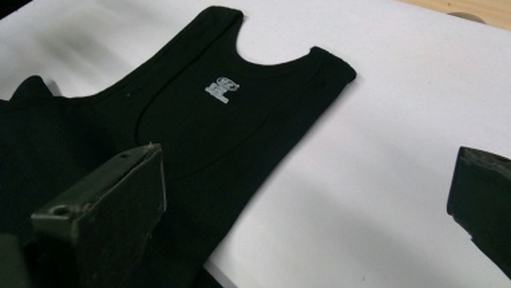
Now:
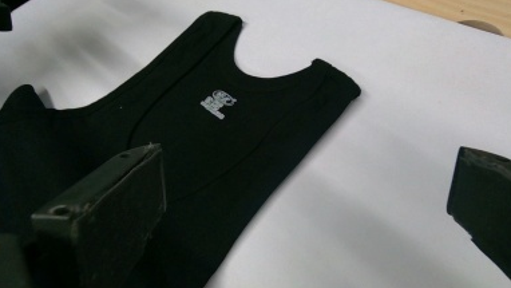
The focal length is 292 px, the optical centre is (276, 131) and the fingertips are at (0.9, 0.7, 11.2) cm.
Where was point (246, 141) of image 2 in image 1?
[249, 122]
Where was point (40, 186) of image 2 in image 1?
[54, 166]
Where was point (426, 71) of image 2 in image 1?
[416, 56]
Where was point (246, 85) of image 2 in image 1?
[249, 71]
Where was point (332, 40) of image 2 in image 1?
[329, 30]
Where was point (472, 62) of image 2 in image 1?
[459, 47]
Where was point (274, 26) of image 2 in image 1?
[274, 18]
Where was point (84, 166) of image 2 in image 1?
[95, 148]
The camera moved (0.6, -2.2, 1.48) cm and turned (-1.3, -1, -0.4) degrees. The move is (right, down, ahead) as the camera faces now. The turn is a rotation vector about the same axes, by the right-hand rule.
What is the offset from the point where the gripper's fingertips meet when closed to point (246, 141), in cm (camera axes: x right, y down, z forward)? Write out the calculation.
In image 1: (249, 122)
Lens distortion: small
With the camera's turn undone = (249, 122) rotated by (1.3, 1, 0.4) degrees = (254, 115)
Parallax in y = 115 - 141 = -26 px
Pixels from centre = 115 - 131 = -16 px
Depth = (focal length · move down - pixels from centre · move ahead) / parallax = (292 · (-2.2) - (-16) · 1.48) / (-26) = (-642.4 - (-23.68)) / (-26) = -618.72 / (-26) = 23.8 cm
Right of the camera = (x - centre x) · depth / focal length = (246 - 276) · 23.8 / 292 = -2.4 cm
Down from the camera = (y - centre y) · depth / focal length = (141 - 131) · 23.8 / 292 = 0.8 cm
From the fingertips = (right, down, depth) - fingertips = (-2.4, 0.8, 23.8) - (0.9, 0.7, 11.2) = (-3.3, 0.1, 12.6) cm
Between the fingers? no
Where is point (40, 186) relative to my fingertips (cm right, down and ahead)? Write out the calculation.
In image 1: (54, 166)
Lens distortion: small
With the camera's turn undone = (54, 166) rotated by (1.3, 1, 0.4) degrees = (62, 157)
Parallax in y = 157 - 186 = -29 px
Pixels from centre = 157 - 131 = 26 px
Depth = (focal length · move down - pixels from centre · move ahead) / parallax = (292 · (-2.2) - 26 · 1.48) / (-29) = (-642.4 - 38.48) / (-29) = -680.88 / (-29) = 23.5 cm
Right of the camera ≈ -19.2 cm
Down from the camera ≈ 4.5 cm
From the fingertips = (right, down, depth) - fingertips = (-19.2, 4.5, 23.5) - (0.9, 0.7, 11.2) = (-20.1, 3.8, 12.3) cm
Between the fingers? no
